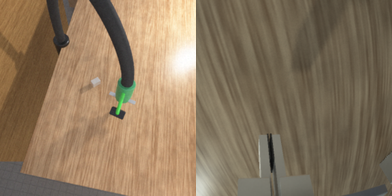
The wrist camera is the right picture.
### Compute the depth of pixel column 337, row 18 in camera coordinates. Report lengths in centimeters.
10.7 cm

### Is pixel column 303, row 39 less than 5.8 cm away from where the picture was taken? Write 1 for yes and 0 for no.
0

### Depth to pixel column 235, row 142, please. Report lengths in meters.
0.133 m

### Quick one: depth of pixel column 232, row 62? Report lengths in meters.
0.106 m

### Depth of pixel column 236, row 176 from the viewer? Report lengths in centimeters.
15.1 cm

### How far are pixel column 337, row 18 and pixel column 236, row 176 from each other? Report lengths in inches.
6.2 in

